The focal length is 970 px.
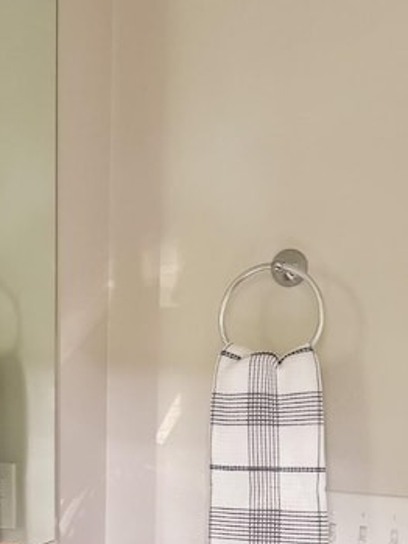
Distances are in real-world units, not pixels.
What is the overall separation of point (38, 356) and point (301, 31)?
65 cm

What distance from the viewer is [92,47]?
167 centimetres

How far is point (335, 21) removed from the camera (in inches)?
62.1

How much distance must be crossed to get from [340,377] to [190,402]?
26cm

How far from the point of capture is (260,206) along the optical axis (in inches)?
62.6

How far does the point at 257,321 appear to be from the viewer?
1576 millimetres

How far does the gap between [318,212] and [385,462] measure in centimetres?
40

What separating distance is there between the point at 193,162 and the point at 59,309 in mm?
331

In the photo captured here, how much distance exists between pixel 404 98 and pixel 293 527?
0.66 m

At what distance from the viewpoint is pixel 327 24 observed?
1582 mm

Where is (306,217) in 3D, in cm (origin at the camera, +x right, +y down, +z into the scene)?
(16, -8, 156)

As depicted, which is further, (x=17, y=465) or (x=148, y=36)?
(x=148, y=36)

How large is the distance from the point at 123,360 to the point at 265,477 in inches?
13.9

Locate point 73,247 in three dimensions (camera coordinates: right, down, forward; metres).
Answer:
(-0.21, -0.04, 1.60)

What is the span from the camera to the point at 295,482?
4.77ft

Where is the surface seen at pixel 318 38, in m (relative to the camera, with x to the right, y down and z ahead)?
(0.17, -0.35, 1.58)

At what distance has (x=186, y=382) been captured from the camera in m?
1.63

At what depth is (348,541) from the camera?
1.49 m

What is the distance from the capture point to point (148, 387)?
1.65 metres
